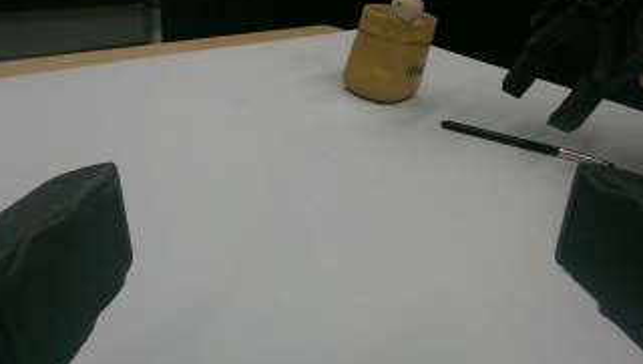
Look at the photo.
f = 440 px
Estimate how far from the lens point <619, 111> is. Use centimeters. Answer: Point <619, 111> sits about 52 centimeters away.
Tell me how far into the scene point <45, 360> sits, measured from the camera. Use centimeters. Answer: 6 centimeters.
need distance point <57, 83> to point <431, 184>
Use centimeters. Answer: approx 31 centimeters
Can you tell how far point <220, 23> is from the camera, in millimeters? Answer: It's 2310 millimeters away.
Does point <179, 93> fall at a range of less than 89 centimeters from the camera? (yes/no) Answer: Yes.
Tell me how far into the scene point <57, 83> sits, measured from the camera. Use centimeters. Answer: Depth: 36 centimeters.
